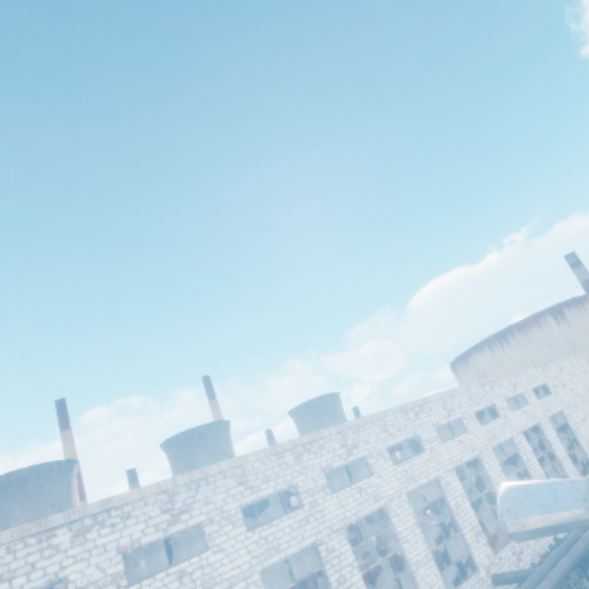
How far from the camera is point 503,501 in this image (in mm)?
4012

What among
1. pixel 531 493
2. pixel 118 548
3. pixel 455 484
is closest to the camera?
pixel 531 493

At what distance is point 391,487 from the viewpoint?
22.6 metres

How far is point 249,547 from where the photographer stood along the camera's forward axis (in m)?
17.8

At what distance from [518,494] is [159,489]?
16.0 metres

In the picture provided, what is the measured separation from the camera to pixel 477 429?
2851cm

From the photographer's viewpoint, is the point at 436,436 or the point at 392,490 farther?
the point at 436,436

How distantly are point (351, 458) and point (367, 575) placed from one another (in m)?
17.9

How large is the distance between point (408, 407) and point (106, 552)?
1671 centimetres

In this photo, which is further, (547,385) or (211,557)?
(547,385)

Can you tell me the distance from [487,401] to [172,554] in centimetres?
2504

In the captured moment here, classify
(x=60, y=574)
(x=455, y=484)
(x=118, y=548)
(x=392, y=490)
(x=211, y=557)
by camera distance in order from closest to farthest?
(x=60, y=574) → (x=118, y=548) → (x=211, y=557) → (x=392, y=490) → (x=455, y=484)

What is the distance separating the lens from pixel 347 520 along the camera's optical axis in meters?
20.5

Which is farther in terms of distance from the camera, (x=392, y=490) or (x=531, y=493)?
(x=392, y=490)

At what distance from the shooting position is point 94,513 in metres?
15.9

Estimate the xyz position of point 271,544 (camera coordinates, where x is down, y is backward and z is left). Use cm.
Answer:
(1033, -1828, 84)

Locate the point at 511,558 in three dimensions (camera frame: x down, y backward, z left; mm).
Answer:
(15411, -24008, -12580)

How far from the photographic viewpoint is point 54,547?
15.2m

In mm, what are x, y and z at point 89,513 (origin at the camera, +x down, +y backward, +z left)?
(7459, -15875, 6692)

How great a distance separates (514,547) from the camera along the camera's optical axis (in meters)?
24.6

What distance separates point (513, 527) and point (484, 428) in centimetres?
2835

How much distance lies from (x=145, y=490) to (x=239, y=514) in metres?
3.89

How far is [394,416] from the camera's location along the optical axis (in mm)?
25397
